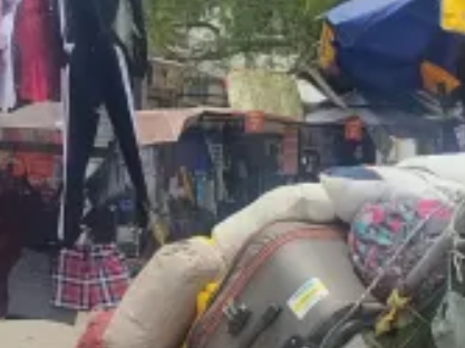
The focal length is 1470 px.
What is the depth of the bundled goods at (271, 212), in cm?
420.3
